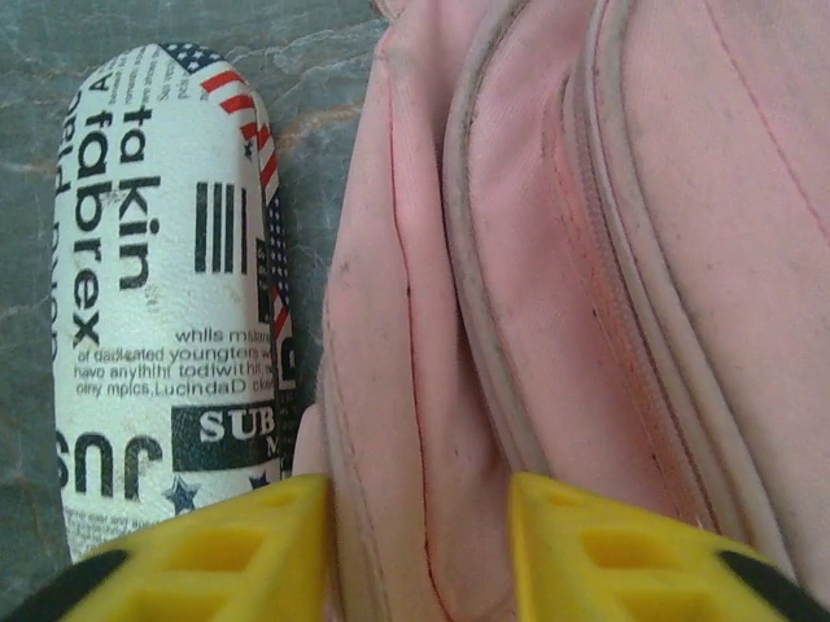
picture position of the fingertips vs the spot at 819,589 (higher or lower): higher
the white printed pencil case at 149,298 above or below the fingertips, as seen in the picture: above
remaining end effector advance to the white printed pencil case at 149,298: 45 mm
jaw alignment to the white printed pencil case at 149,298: left: 68 mm, up: 19 mm
